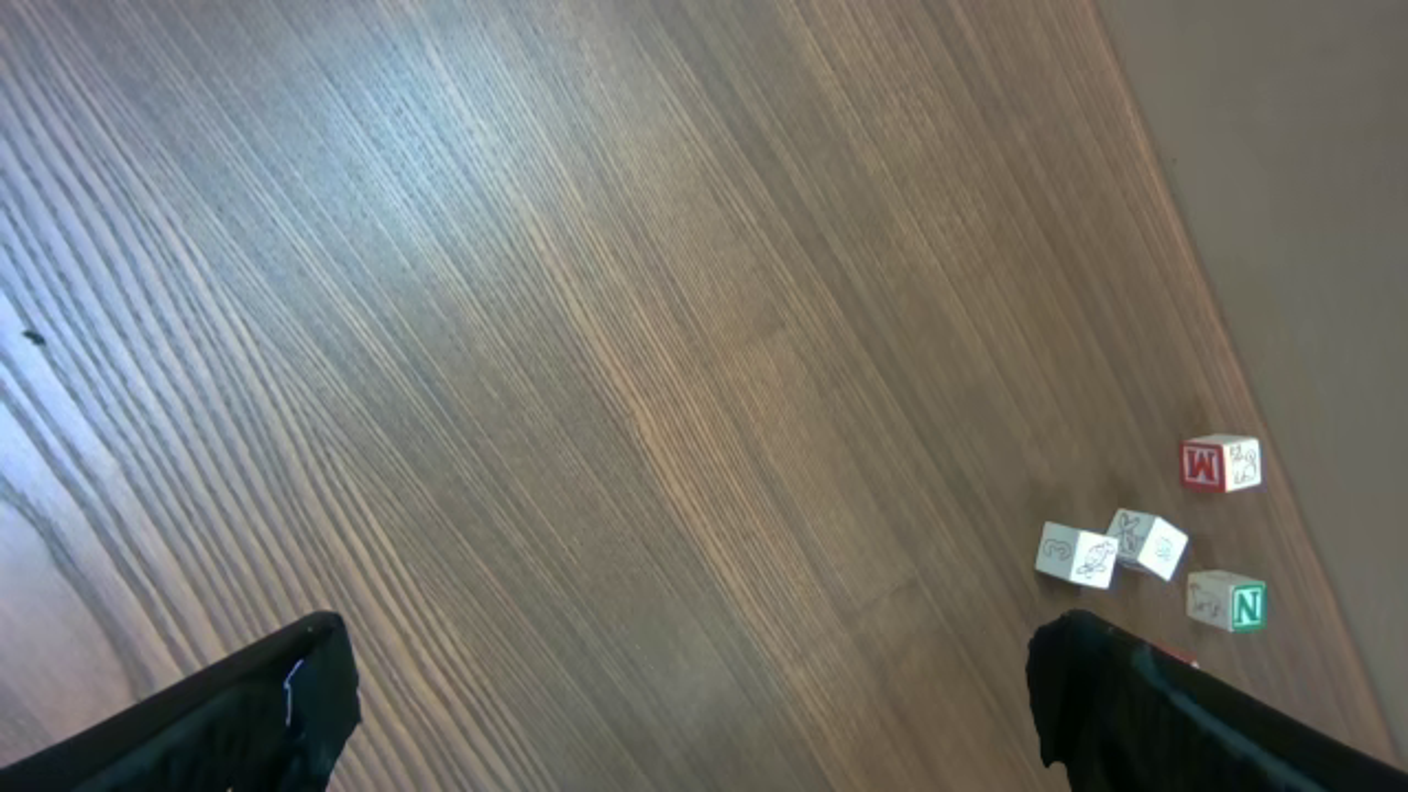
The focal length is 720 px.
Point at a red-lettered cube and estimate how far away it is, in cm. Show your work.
Location: (1219, 458)
Opposite edges: (1221, 434), (1221, 491)
Span in the image = 491 - 434 = 57 px
Real span ~ 3.6 cm
Distance from the camera = focal length * real span / span in the image = 720 * 3.6 / 57 = 45.5 cm
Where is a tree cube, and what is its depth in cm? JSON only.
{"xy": [1079, 553], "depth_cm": 40.9}
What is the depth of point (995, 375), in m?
0.426
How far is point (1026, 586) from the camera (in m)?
0.434
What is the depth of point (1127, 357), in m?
0.456
